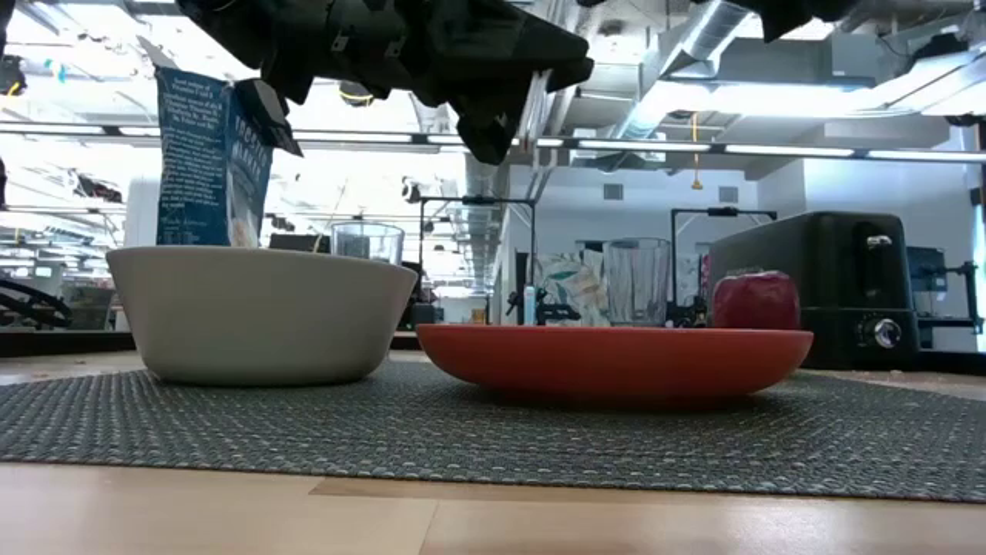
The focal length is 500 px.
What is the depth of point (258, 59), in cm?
36.2
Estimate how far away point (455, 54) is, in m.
0.259
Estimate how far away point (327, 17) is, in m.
0.302
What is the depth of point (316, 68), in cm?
33.0
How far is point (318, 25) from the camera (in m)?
0.306
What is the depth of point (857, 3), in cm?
38.9
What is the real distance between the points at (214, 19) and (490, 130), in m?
0.193
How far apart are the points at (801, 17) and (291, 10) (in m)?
0.360
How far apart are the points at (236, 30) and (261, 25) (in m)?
0.016
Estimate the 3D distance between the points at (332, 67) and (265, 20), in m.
0.066
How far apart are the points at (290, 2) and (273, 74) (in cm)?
4.6
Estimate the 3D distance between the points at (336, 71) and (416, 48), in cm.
6.4
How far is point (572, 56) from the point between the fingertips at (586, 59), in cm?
1.1
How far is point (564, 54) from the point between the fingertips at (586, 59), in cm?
1.4
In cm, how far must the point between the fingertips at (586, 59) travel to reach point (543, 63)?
2.3
